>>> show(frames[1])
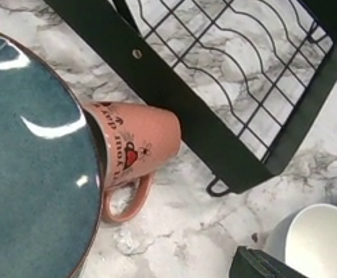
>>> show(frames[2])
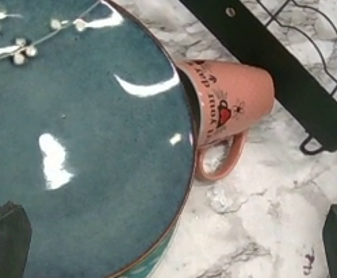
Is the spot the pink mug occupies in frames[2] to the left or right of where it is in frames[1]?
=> right
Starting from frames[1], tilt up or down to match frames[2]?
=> down
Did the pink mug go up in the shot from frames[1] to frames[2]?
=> yes
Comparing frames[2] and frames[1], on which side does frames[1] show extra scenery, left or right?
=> right
